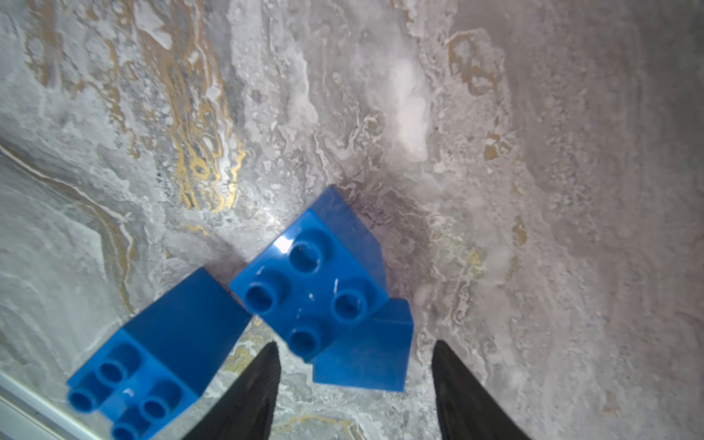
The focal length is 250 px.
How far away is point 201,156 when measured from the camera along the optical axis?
9.8cm

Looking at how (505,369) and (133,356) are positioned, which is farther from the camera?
(505,369)

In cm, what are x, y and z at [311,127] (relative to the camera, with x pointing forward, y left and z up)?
(9.3, 1.6, 3.1)

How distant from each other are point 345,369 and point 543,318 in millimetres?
88

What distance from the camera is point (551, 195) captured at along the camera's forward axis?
0.096 m

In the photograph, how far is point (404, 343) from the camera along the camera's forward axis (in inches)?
3.77

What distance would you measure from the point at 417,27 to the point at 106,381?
14.1 cm

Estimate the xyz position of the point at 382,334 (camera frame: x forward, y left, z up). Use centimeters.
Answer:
(9.5, -1.1, -4.3)

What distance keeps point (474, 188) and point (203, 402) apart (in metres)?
0.164

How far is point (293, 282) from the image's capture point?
65 millimetres

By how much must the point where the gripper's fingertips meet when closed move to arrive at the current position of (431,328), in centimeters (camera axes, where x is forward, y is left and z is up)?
(1.8, -3.6, 0.2)

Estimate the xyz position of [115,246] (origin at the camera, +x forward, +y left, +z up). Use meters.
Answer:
(0.109, 0.105, -0.013)

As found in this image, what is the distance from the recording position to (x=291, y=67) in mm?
89

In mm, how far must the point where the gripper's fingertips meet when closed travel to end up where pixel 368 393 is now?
44

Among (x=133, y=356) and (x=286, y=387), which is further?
(x=286, y=387)

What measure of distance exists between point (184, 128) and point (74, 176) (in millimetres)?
53

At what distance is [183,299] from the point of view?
9.3 centimetres

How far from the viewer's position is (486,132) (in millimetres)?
91

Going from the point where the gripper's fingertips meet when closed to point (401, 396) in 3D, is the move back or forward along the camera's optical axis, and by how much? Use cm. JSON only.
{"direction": "forward", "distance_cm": 2.8}

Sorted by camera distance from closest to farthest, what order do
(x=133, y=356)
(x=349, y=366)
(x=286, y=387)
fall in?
(x=133, y=356)
(x=349, y=366)
(x=286, y=387)

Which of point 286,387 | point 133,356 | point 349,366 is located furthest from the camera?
point 286,387

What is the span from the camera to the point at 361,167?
0.096 meters

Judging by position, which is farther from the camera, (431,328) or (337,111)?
(431,328)

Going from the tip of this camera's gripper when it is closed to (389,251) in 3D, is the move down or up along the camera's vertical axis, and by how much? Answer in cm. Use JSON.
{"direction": "up", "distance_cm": 3.6}

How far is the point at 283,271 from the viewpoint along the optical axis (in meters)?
0.065

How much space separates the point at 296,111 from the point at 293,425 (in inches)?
5.70
